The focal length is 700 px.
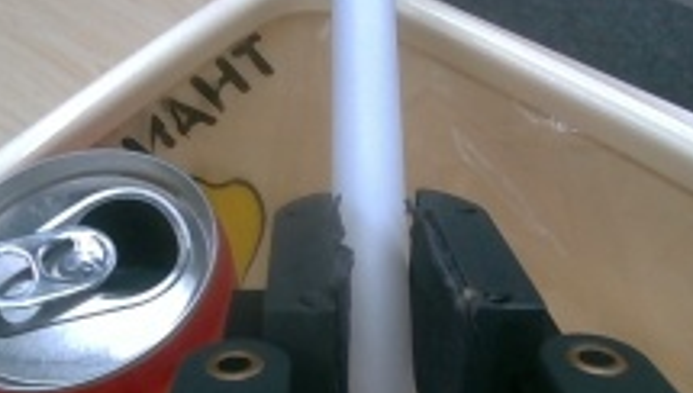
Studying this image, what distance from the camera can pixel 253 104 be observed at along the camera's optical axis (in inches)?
7.89

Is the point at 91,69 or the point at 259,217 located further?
the point at 91,69

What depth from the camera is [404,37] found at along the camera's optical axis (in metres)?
0.182

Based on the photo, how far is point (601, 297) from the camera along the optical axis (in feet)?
0.621

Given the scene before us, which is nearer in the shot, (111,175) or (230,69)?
(111,175)

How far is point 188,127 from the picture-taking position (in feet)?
0.606

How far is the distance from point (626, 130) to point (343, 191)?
0.080 m

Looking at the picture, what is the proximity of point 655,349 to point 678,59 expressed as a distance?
136.1 centimetres

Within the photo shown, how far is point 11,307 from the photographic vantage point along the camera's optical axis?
0.118 m

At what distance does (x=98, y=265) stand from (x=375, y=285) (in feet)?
0.188

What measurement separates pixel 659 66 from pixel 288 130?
4.380 ft

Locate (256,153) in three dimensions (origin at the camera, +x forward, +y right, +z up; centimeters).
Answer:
(21.0, -2.8, 1.3)

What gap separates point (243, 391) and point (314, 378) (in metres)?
0.013

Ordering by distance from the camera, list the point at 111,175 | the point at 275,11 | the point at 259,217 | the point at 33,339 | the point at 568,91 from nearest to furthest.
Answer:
the point at 33,339 → the point at 111,175 → the point at 568,91 → the point at 275,11 → the point at 259,217

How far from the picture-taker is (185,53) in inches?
6.69

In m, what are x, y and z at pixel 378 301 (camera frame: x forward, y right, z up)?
(0.095, 0.004, -0.014)

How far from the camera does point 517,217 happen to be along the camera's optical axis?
0.632ft

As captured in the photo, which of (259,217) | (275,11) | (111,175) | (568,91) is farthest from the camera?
(259,217)

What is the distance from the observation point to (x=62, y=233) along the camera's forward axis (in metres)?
0.129

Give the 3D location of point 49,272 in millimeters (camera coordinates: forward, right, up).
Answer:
(123, -54, -14)

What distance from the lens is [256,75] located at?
7.72 inches

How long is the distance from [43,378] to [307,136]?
0.125 meters
